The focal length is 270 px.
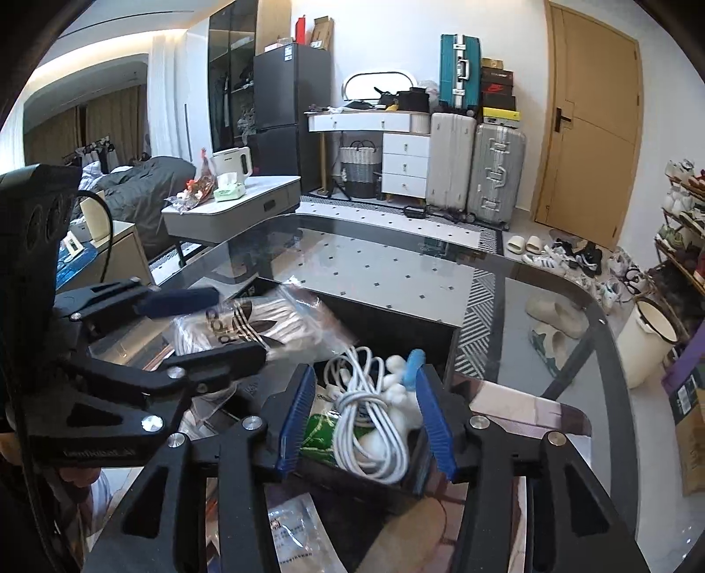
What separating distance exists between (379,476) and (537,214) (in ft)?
8.01

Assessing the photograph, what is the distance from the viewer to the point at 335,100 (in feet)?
6.36

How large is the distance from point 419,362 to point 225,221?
1.04m

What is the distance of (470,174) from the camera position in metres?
1.58

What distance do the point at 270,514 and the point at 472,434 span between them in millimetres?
149

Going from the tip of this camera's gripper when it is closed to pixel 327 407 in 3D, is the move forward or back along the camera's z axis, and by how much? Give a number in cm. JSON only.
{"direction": "forward", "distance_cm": 4.9}

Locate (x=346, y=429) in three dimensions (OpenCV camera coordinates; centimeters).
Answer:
(-1.2, 7.4, 14.8)

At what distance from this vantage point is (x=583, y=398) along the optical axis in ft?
0.66

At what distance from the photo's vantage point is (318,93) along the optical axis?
179.3 centimetres

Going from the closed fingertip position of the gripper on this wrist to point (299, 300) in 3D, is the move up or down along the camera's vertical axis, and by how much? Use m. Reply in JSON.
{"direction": "up", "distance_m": 0.040}

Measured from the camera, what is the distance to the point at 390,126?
5.211ft

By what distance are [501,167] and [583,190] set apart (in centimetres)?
93.5

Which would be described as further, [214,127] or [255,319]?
[214,127]

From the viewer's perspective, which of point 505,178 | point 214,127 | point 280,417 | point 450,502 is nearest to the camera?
point 280,417

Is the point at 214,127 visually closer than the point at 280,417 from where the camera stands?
No

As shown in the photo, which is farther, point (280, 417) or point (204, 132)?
point (204, 132)

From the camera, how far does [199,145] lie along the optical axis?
228.9 cm

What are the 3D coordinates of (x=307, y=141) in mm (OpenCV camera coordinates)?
(-496, -1388, 1954)

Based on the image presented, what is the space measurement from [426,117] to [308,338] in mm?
1919

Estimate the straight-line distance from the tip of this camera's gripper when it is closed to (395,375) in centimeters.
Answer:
5.7

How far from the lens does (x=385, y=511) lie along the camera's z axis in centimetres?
13.5

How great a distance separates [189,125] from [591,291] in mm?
3950

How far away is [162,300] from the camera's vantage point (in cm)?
13.7

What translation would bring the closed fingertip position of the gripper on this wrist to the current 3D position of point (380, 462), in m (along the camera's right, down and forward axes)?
(0.008, 0.053, 0.007)

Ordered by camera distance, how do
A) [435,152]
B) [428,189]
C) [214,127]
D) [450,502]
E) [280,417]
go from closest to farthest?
[280,417], [450,502], [435,152], [428,189], [214,127]

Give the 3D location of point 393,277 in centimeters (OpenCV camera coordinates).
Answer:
(4.0, -4.0, 38.8)

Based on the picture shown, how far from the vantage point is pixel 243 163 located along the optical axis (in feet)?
3.69
